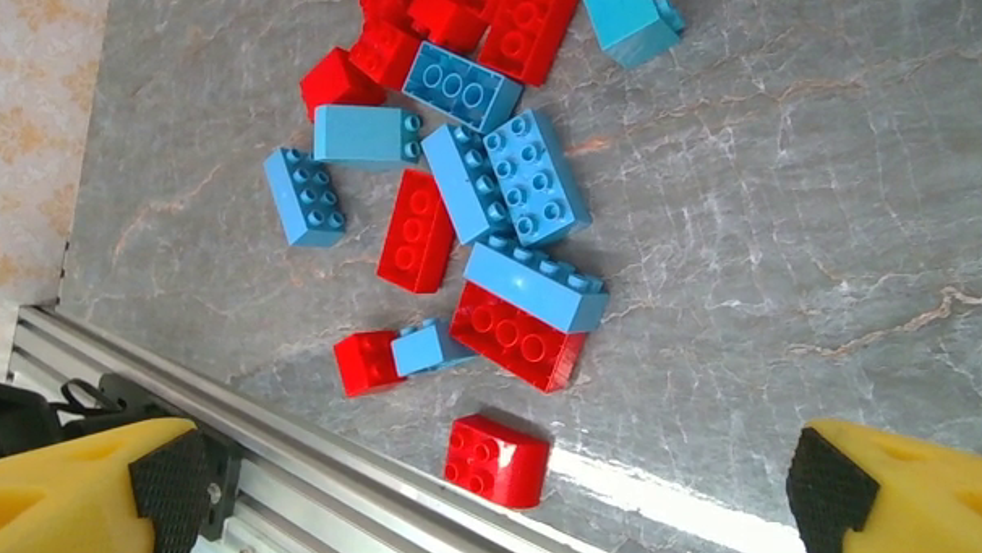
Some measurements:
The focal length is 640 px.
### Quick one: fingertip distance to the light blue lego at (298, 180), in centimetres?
About 33.5 cm.

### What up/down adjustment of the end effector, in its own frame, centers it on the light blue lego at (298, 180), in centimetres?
8.7 cm down.

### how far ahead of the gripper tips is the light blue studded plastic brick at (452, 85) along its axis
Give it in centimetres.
About 27.5 cm.

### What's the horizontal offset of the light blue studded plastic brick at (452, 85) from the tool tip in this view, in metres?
0.023 m to the left.

